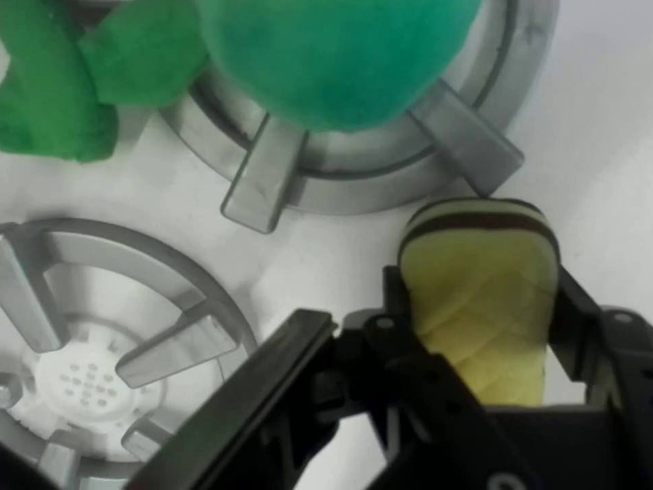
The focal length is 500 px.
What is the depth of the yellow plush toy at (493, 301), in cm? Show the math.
Real size ≈ 4.3 cm
Endpoints: (408, 292), (553, 308)
Size in pixels = √((553 - 408)² + (308 - 292)²) = 146 px
Depth = focal length · real size / size in pixels = 500 · 4.3 / 146 = 14.7 cm
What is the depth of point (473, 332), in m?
0.144
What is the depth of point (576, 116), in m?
0.163
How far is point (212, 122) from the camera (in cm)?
15.9
